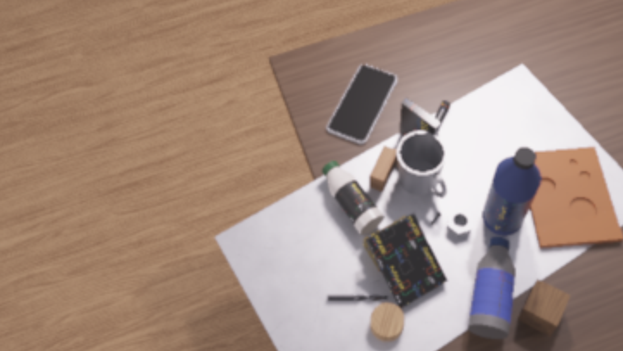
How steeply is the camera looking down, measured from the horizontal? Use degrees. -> 62 degrees
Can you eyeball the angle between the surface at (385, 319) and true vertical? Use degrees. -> 90 degrees
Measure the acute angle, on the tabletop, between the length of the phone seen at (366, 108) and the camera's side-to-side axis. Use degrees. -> 64 degrees
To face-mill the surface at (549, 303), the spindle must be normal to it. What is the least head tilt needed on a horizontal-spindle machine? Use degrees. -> 90 degrees
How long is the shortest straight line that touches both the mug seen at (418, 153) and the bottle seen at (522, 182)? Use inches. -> 2.3 in
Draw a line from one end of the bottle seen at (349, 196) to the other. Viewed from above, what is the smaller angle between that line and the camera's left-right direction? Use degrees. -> 58 degrees
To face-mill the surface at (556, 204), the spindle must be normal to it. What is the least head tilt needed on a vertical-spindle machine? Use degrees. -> 0 degrees
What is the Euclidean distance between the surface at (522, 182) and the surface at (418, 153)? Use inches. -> 8.9 in
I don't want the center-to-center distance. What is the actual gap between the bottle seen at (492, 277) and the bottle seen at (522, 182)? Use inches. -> 0.9 in
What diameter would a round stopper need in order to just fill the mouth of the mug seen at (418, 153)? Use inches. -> 2.8 in
